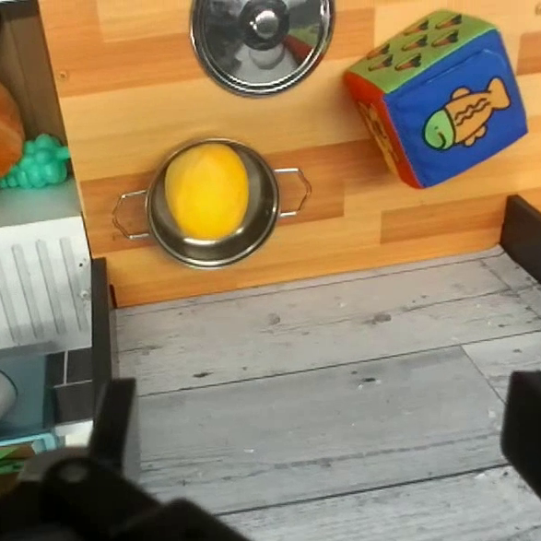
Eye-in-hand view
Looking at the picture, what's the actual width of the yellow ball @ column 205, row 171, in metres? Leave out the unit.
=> 0.06
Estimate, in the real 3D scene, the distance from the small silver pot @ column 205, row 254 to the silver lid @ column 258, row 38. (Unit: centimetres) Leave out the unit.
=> 15
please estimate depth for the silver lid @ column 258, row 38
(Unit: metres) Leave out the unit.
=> 0.46
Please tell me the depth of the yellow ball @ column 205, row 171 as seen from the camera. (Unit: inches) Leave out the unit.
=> 18
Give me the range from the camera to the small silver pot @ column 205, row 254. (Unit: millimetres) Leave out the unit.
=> 509
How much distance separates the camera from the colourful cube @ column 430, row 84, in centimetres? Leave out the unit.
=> 41
